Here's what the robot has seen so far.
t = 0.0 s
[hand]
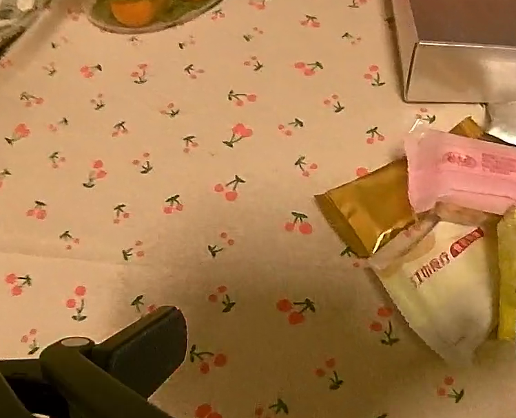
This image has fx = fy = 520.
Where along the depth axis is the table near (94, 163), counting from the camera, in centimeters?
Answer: 29.2 centimetres from the camera.
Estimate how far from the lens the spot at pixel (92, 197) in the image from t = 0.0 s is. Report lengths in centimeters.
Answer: 28.1 centimetres or so.
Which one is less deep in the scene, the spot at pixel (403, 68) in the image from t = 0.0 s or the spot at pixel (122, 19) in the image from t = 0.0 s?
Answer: The spot at pixel (403, 68) in the image from t = 0.0 s is nearer.
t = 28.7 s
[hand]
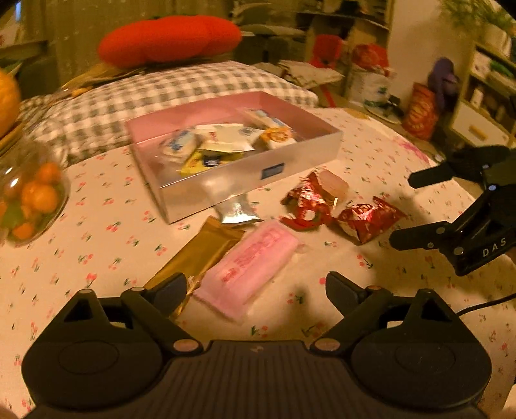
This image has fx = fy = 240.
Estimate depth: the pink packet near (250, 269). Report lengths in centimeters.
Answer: Approximately 16.7 centimetres.
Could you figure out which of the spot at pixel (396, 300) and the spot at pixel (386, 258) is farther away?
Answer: The spot at pixel (386, 258) is the more distant one.
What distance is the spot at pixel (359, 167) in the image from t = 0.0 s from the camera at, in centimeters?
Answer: That's 27.0 centimetres.
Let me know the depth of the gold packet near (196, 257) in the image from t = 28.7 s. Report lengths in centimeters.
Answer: The depth is 19.5 centimetres.
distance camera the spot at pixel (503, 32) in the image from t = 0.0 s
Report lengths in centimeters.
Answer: The spot at pixel (503, 32) in the image from t = 0.0 s sits about 31.0 centimetres away.
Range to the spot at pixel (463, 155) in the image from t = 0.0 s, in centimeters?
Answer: The depth is 22.2 centimetres.
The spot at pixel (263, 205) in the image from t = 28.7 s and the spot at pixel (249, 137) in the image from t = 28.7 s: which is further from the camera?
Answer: The spot at pixel (249, 137) in the image from t = 28.7 s is more distant.
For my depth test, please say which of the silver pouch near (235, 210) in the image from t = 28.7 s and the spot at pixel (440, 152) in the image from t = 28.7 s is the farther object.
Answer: The spot at pixel (440, 152) in the image from t = 28.7 s, I'd say.
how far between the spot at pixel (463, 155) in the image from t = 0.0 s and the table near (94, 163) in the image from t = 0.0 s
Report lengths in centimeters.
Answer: Straight line: 20.4 centimetres.
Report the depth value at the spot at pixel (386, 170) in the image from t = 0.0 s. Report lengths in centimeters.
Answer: 25.2 centimetres or so.
